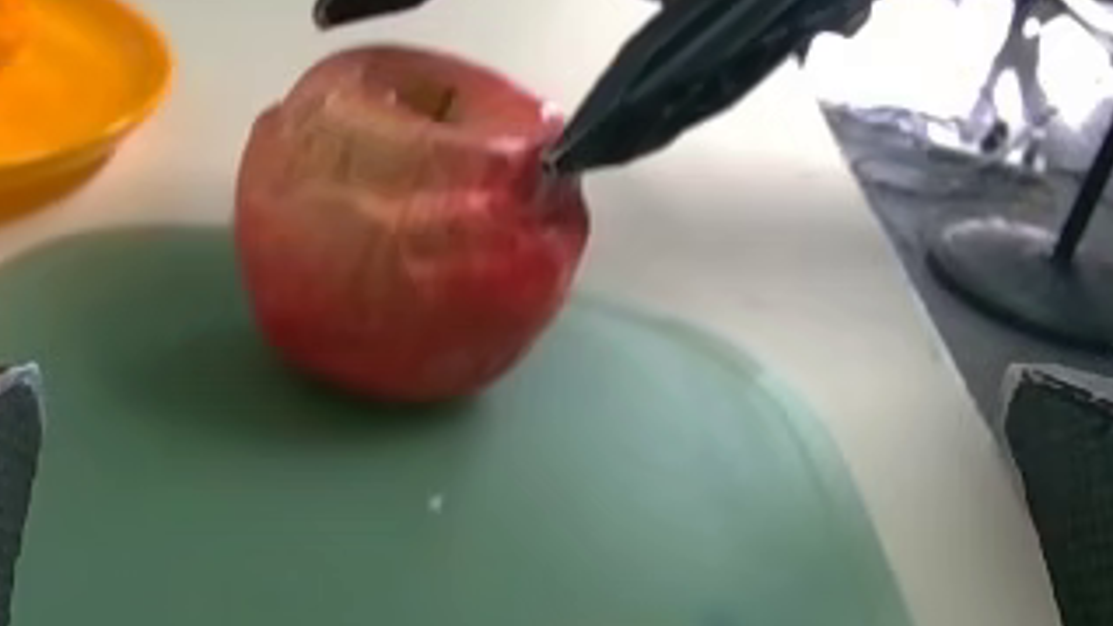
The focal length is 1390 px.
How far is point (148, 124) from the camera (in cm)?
42.5
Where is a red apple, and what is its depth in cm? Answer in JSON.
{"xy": [407, 229], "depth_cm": 27.0}
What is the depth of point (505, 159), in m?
0.277
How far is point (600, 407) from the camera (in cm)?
32.4
